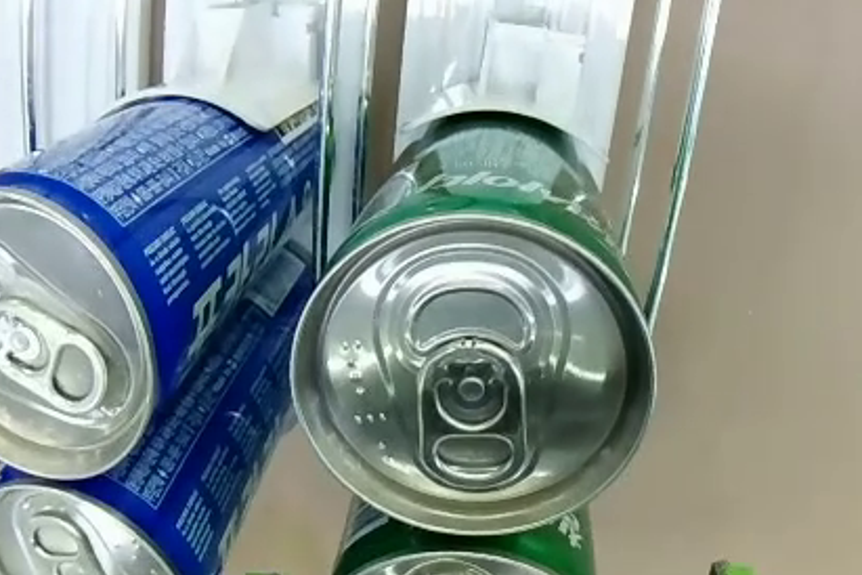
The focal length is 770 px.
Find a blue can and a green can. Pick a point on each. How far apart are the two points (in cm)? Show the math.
Blue can: pixel (105, 563), depth ~ 12.2 cm
Green can: pixel (475, 357), depth ~ 10.3 cm
Offset across the image ~ 7.9 cm
Depth offset = 12.2 - 10.3 = 1.9 cm
Straight-line distance = sqrt(offset across the image**2 + depth offset**2) = sqrt(7.9**2 + 1.9**2) = 8.1 cm
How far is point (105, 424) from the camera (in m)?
0.11
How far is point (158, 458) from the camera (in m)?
0.13
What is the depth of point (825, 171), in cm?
23.2
